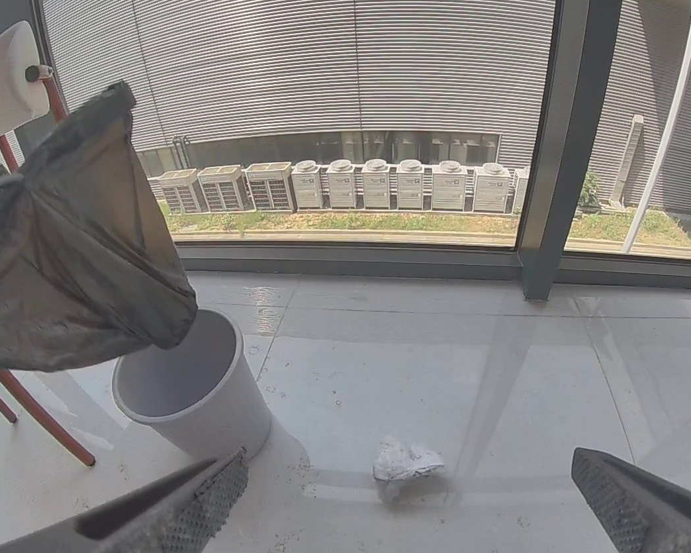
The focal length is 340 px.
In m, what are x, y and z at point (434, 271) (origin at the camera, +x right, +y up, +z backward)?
(0.248, 0.016, -0.941)

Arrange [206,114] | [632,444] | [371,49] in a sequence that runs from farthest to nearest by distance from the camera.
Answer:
[206,114]
[371,49]
[632,444]

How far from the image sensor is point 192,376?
0.67 metres

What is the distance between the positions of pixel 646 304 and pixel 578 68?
702mm

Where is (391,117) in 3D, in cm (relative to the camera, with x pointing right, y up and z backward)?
(10.4, 39.2, -80.1)

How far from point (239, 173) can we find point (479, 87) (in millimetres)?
688

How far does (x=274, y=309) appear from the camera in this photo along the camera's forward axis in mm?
942

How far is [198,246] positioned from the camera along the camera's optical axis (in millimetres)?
1142

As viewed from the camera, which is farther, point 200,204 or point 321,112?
point 200,204

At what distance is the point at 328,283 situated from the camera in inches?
39.45

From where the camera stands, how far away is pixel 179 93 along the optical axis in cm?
85.9

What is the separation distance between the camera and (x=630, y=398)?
1.857 feet

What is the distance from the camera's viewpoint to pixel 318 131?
0.86 m

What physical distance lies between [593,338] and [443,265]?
44.8cm

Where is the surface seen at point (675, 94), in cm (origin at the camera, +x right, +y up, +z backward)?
(79.9, 47.8, -55.4)

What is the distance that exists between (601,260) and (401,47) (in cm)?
82.4

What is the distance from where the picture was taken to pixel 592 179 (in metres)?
0.76

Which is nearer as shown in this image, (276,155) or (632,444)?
(632,444)

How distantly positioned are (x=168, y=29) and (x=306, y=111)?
0.44 meters

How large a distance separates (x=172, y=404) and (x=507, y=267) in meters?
0.88

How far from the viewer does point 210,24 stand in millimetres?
735

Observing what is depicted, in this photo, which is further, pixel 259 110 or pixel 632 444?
pixel 259 110

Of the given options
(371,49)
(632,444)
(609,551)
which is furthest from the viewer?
(371,49)
